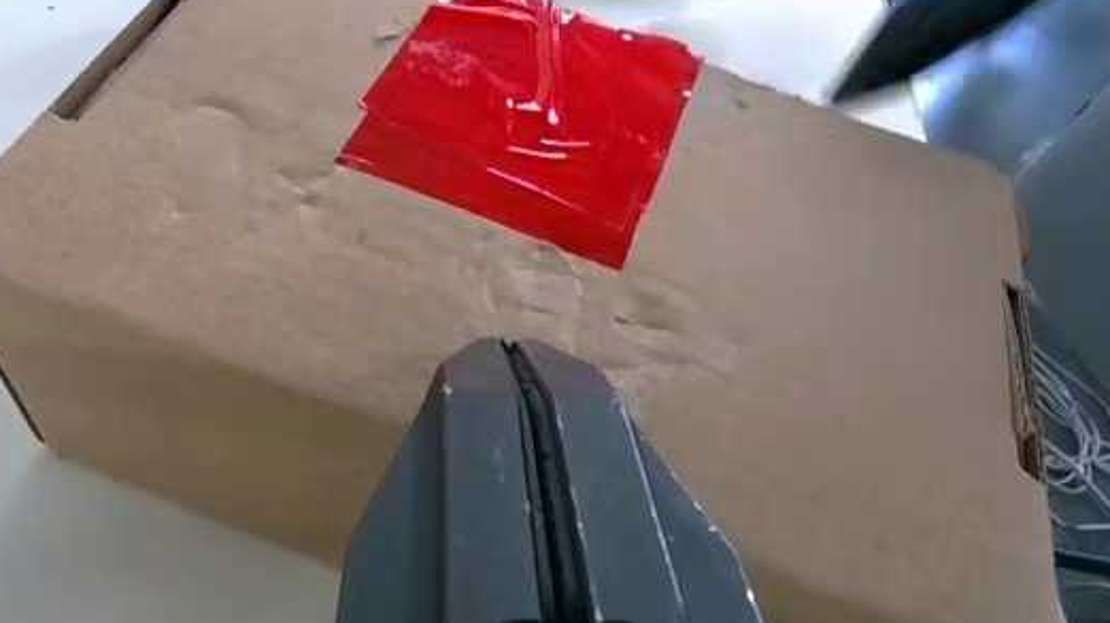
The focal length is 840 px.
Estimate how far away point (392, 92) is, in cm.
14.5
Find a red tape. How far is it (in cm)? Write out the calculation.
Location: (522, 111)
Edge pixels: (395, 58), (664, 163)
Size in the image = √((664 - 395)² + (163 - 58)²) = 289 px
Actual size ≈ 5.1 cm
Depth = focal length × actual size / size in the image = 840 × 5.1 / 289 = 14.8 cm
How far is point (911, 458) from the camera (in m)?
0.12
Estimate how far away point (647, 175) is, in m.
0.14
